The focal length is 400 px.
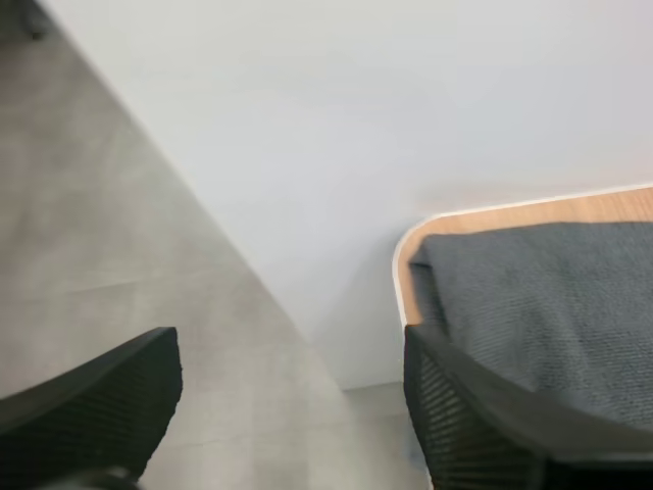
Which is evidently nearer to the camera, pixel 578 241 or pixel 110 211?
pixel 578 241

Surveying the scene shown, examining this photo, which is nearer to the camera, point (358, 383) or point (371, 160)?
point (371, 160)

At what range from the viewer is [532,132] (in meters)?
0.23

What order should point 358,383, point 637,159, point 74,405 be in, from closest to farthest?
point 74,405
point 637,159
point 358,383

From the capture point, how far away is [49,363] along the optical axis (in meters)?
1.10

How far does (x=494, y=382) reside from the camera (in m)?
0.07

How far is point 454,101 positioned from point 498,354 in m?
0.17

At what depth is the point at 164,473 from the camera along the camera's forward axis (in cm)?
89.2

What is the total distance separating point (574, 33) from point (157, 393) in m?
0.21

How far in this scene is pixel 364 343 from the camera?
1.921 feet

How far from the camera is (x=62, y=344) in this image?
3.684ft

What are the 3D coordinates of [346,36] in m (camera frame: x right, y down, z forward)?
(0.006, -0.086, 0.164)

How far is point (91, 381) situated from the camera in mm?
79

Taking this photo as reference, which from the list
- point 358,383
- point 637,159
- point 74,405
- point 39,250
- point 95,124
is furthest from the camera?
point 95,124

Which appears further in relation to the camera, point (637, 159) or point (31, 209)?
point (31, 209)

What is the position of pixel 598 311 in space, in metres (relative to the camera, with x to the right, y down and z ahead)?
(0.180, 0.047, 0.267)

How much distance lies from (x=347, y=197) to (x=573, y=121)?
0.456ft

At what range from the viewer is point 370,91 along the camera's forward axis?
0.19 m

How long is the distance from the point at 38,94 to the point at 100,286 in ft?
3.67

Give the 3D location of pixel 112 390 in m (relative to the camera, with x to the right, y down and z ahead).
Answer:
(-0.047, 0.032, 0.084)

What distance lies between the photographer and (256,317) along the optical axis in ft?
3.41

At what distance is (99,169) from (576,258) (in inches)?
61.76

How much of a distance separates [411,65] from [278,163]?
0.09m
